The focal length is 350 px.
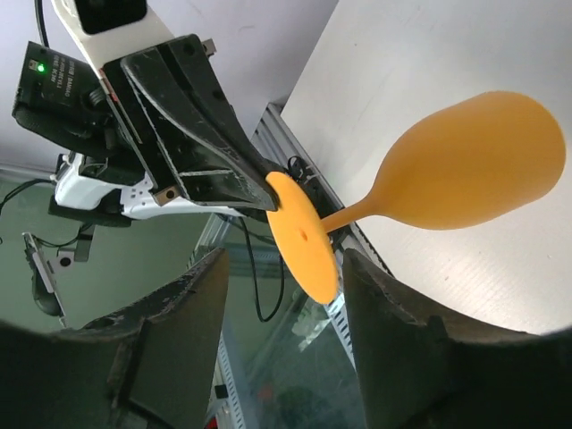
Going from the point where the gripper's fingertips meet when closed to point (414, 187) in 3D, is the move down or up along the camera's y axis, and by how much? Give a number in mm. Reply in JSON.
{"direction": "up", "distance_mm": 32}

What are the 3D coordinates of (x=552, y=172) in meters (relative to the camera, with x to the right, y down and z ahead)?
(0.151, -0.024, 0.198)

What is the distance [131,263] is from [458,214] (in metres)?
0.905

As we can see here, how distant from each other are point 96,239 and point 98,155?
0.632 m

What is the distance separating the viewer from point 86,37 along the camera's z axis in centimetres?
20.5

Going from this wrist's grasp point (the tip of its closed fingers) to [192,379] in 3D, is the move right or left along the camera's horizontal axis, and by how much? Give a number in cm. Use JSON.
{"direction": "left", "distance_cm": 2.4}

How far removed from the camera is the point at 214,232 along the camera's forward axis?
0.941 m

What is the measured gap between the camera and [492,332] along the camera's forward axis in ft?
0.215

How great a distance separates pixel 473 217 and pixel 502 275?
0.172m

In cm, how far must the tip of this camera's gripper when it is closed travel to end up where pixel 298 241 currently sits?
4.3

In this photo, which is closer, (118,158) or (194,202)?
(194,202)

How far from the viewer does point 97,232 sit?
847 mm

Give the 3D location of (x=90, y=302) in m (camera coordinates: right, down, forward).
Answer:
(-0.512, 0.228, 0.895)

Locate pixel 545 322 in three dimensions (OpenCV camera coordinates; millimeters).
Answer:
(227, 95, 305)

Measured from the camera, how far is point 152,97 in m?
0.202

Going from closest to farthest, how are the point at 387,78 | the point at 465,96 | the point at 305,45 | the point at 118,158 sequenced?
the point at 118,158
the point at 465,96
the point at 387,78
the point at 305,45

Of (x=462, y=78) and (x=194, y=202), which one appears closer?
(x=194, y=202)

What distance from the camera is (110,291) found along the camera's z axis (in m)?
0.919

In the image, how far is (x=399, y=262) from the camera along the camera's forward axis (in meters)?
0.440

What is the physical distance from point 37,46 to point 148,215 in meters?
0.340

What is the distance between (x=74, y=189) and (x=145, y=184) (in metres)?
0.098

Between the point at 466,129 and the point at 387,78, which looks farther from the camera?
the point at 387,78

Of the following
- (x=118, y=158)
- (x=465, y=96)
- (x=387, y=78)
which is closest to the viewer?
(x=118, y=158)

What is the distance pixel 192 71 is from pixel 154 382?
192 millimetres

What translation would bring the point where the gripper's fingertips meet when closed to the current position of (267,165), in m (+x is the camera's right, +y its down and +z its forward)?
(-0.010, -0.045, 0.053)

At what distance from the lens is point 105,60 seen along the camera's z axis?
208 mm

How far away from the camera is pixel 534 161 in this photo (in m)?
0.192
